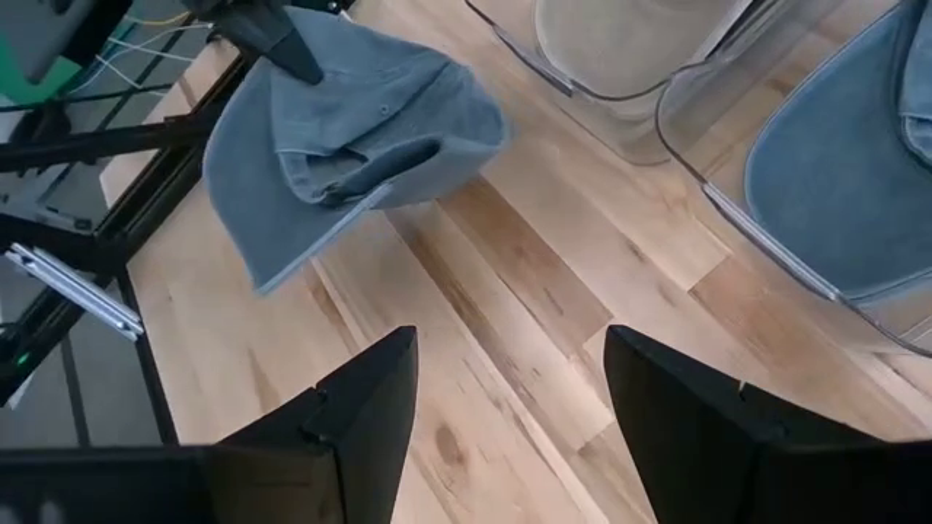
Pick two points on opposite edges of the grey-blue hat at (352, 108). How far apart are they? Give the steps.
Physical size ≈ 20.0 cm
Edges: (209, 188), (447, 56)
Size in pixels = sqrt((447 - 209)^2 + (188 - 56)^2) = 272 px
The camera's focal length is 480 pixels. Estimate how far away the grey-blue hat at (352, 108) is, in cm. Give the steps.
Depth = focal length * physical size / size in pixels = 480 * 20.0 / 272 = 35.3 cm
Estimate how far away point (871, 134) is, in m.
0.259
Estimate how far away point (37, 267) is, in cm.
51.9
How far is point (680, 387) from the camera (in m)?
0.075
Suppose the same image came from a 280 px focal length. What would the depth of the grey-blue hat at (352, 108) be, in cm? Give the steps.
Depth = focal length * physical size / size in pixels = 280 * 20.0 / 272 = 20.6 cm
